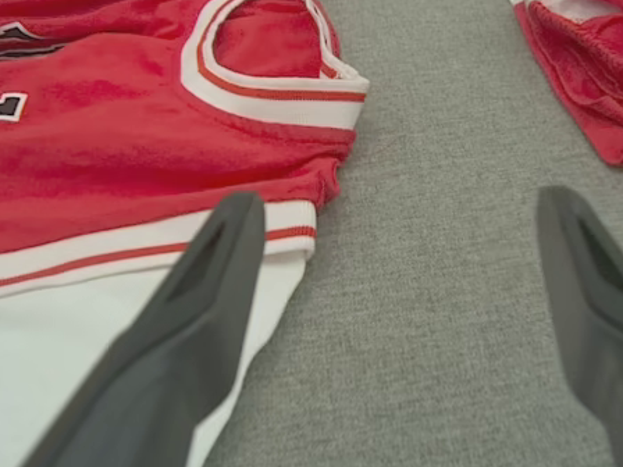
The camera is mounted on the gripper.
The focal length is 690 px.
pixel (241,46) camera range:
28.4 cm
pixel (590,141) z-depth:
24.0 cm
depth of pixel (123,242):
22.6 cm
